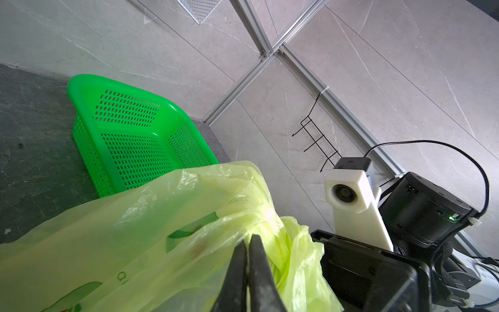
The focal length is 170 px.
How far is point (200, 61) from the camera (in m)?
0.597
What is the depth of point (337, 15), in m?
0.690
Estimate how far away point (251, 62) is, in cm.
77.2
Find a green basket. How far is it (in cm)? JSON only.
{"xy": [137, 138], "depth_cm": 43.7}
